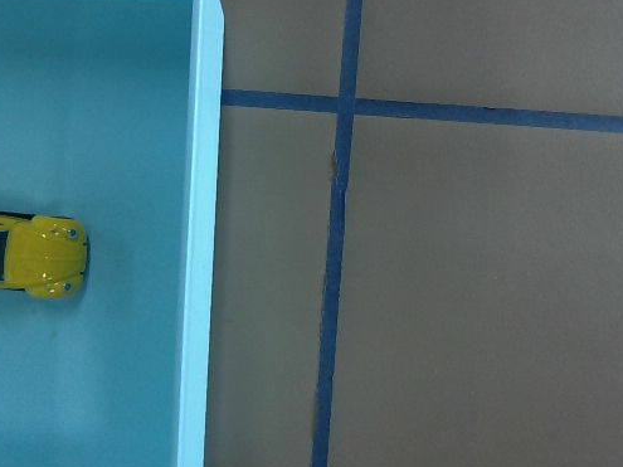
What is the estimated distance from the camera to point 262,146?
36.5cm

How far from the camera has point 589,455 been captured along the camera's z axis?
1.211 feet

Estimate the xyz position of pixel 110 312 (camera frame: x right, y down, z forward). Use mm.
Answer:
(-126, 50, 371)

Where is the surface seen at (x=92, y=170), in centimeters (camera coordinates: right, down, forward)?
(-13.7, -4.0, 36.7)

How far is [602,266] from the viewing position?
1.192 feet

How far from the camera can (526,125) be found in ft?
1.18

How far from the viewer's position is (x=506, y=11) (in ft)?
1.17

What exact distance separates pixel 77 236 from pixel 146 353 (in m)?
0.08

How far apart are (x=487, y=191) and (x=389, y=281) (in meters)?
0.08

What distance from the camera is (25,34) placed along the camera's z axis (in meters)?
0.36

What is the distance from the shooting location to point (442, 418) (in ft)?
1.22

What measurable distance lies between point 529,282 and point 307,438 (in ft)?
0.56

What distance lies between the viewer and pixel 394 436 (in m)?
0.37

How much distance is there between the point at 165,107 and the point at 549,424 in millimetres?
313

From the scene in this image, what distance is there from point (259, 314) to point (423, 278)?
105mm

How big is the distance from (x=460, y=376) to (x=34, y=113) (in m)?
0.31

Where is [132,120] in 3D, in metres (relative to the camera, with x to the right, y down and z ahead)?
(-0.112, -0.071, 0.364)

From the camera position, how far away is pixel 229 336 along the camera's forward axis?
1.218 ft
